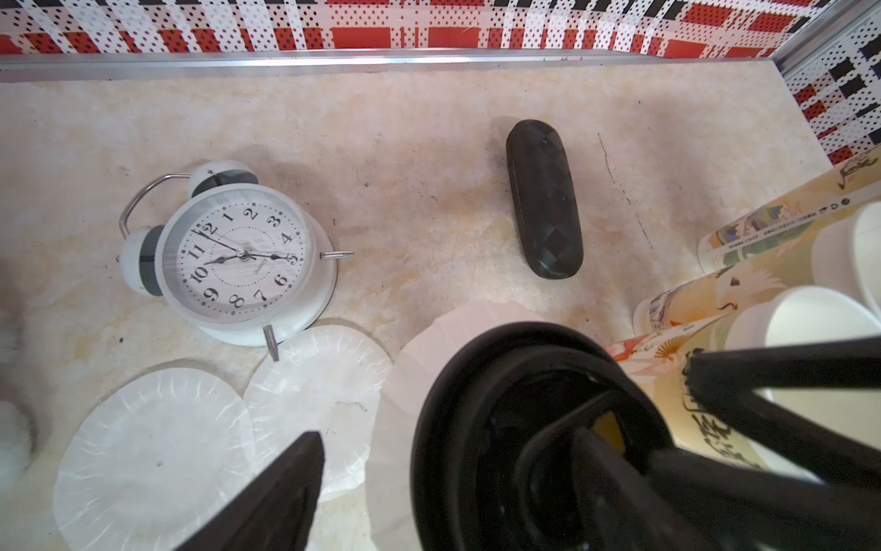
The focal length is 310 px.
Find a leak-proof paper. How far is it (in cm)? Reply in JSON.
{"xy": [443, 344], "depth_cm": 10.5}
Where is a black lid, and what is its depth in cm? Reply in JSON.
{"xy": [458, 391], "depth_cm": 9.7}
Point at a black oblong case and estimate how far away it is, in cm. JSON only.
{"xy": [543, 200], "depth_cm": 29.7}
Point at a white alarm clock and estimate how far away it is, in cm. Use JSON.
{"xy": [237, 258], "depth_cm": 22.7}
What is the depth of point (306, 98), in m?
0.323
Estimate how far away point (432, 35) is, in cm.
39.3
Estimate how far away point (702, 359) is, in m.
0.095
